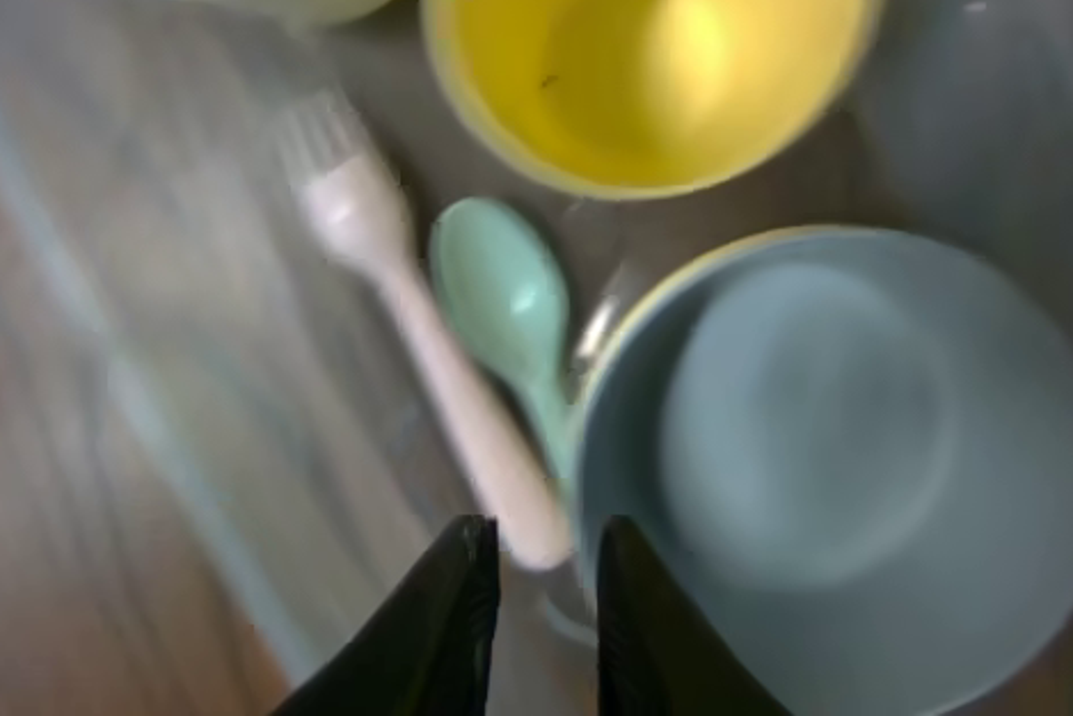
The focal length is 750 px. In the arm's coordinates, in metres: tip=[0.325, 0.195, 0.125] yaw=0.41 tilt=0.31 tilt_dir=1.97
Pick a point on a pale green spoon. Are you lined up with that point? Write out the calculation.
Pale green spoon: at (493, 266)
Spot straight below the gripper: (540, 366)
Error right in the picture ≈ -0.014 m
Error up in the picture ≈ 0.030 m
Picture right, in the arm's axes = (cos(yaw), sin(yaw)) = (cos(0.41), sin(0.41)) = (0.917, 0.399)
Picture up, in the arm's axes = (-sin(yaw), cos(yaw)) = (-0.399, 0.917)
Move = error right × picture right + error up × picture up = -0.014 × (0.917, 0.399) + 0.030 × (-0.399, 0.917) = (-0.025, 0.022) m
Goal = tip + move = (0.325, 0.195) + (-0.025, 0.022) = (0.300, 0.217) m
Length of the move = √((-0.025)² + 0.022²) = 0.033 m
Lined up (within 0.02 m)? 0.033 ≥ 0.02, so no
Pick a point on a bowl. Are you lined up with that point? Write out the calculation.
Bowl: at (845, 431)
Spot straight below the gripper: (540, 366)
Error right in the picture ≈ 0.084 m
Error up in the picture ≈ -0.014 m
Picture right, in the arm's axes = (cos(yaw), sin(yaw)) = (cos(0.41), sin(0.41)) = (0.917, 0.399)
Picture up, in the arm's axes = (-sin(yaw), cos(yaw)) = (-0.399, 0.917)
Move = error right × picture right + error up × picture up = 0.084 × (0.917, 0.399) + (-0.014) × (-0.399, 0.917) = (0.083, 0.021) m
Goal = tip + move = (0.325, 0.195) + (0.083, 0.021) = (0.408, 0.216) m
Length of the move = √(0.083² + 0.021²) = 0.086 m
Lined up (within 0.02 m)? 0.086 ≥ 0.02, so no
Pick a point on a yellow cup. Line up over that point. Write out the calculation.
Yellow cup: at (650, 19)
Spot straight below the gripper: (540, 366)
Error right in the picture ≈ 0.030 m
Error up in the picture ≈ 0.098 m
Picture right, in the arm's axes = (cos(yaw), sin(yaw)) = (cos(0.41), sin(0.41)) = (0.917, 0.399)
Picture up, in the arm's axes = (-sin(yaw), cos(yaw)) = (-0.399, 0.917)
Move = error right × picture right + error up × picture up = 0.030 × (0.917, 0.399) + 0.098 × (-0.399, 0.917) = (-0.012, 0.102) m
Goal = tip + move = (0.325, 0.195) + (-0.012, 0.102) = (0.313, 0.297) m
Length of the move = √((-0.012)² + 0.102²) = 0.103 m
Lined up already (within 0.02 m)? 0.103 ≥ 0.02, so no
